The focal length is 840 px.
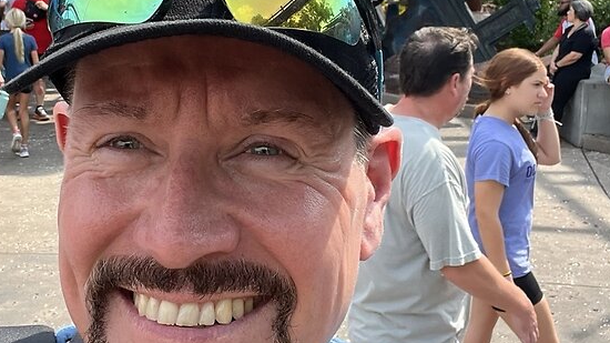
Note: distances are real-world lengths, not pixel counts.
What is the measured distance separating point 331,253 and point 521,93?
2.40m

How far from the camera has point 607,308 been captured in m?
5.15

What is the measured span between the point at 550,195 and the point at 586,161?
181 centimetres

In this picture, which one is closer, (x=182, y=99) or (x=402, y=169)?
(x=182, y=99)

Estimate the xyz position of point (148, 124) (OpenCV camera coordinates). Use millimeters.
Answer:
(-226, -67, 1202)

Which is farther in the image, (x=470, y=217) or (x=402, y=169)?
(x=470, y=217)

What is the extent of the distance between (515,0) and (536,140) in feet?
34.8

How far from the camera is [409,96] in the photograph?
3187 mm

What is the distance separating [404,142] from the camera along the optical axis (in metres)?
2.97

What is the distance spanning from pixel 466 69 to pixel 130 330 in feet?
7.59

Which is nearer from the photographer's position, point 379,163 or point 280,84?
point 280,84

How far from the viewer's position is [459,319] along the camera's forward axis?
310 centimetres

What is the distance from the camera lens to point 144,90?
3.95 feet

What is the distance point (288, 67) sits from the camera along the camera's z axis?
123 cm

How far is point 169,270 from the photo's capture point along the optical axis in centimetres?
118

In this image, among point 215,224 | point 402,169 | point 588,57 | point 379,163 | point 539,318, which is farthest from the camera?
point 588,57

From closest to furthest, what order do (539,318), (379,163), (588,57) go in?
(379,163), (539,318), (588,57)

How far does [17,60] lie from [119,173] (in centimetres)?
852

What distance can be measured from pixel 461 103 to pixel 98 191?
8.01 ft

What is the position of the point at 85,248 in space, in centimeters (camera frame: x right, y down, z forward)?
(-32, 11, 123)

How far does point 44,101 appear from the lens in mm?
12066

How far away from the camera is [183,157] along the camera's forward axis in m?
1.19

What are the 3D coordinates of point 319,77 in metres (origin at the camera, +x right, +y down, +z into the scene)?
(0.02, -0.14, 1.26)
